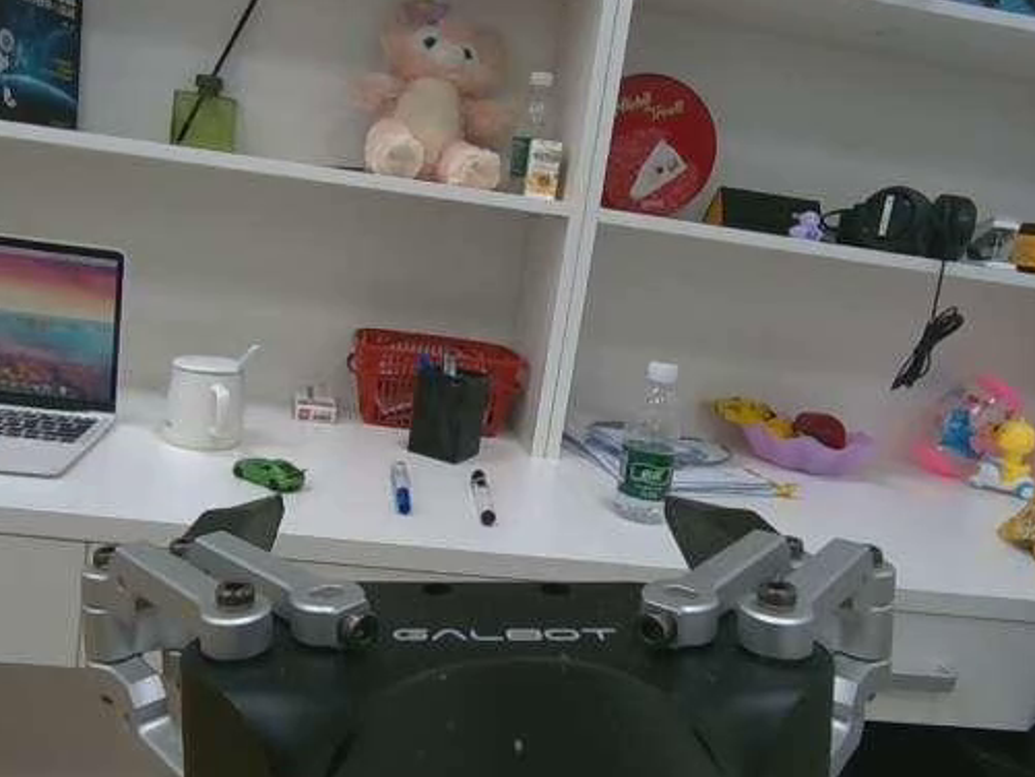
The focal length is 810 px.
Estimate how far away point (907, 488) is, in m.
1.217
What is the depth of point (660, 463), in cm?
87.2
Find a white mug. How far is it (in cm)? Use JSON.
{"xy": [205, 401], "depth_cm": 91.8}
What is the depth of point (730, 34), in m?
1.282
